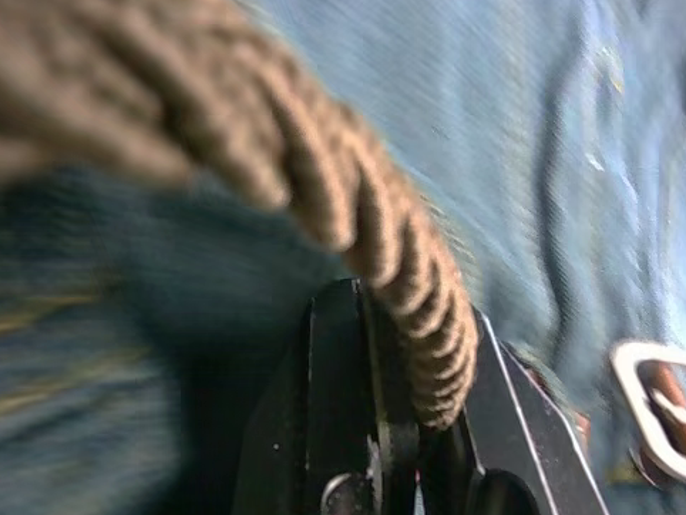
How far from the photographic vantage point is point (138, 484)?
0.233ft

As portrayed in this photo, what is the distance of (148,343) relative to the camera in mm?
75

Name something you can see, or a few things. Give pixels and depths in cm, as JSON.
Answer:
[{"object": "braided strap", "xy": [392, 259], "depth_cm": 5.5}]

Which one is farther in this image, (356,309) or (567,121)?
(567,121)

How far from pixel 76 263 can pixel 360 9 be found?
67mm

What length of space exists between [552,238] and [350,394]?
10.3 centimetres

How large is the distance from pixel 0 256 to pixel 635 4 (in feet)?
0.76

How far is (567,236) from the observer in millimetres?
151

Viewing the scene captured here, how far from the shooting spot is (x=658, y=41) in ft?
0.74

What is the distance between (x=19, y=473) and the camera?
66 mm

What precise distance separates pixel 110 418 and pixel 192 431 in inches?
0.44

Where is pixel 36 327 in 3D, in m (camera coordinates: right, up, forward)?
(-0.036, -0.008, 0.067)

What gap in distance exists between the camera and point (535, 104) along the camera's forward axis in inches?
5.87

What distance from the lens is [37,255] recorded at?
6.7cm

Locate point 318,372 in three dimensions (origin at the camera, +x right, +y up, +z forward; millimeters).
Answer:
(-3, -14, 66)

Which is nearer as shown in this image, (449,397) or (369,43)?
(449,397)

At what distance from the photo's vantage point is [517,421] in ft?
0.20
